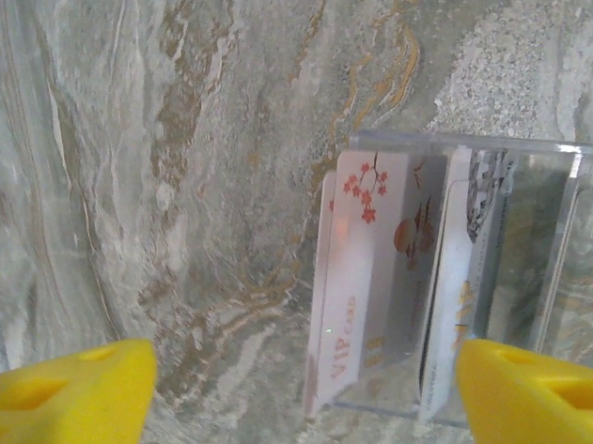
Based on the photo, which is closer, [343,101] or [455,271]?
[455,271]

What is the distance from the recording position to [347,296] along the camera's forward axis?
123 millimetres

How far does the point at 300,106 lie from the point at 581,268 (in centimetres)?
14.7

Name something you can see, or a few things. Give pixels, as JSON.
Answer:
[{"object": "clear stand", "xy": [465, 143]}]

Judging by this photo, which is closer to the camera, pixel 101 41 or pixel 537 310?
pixel 537 310

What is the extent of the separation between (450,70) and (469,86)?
1.1 centimetres

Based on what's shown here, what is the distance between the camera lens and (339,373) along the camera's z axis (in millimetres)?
128

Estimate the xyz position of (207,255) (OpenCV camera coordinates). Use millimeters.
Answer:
(-54, 20, 224)

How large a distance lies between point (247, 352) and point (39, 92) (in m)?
0.221

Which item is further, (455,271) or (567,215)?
(567,215)

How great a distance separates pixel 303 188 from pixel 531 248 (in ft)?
0.360

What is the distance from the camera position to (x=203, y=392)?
0.813 ft

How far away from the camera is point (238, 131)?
0.659ft

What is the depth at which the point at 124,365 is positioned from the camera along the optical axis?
80 mm

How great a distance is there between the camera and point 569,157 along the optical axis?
150mm

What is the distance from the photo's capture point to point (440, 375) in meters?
0.129

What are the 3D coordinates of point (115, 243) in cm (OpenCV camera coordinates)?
(-12.2, 1.5, 24.9)

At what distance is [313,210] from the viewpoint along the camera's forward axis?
19.5 cm
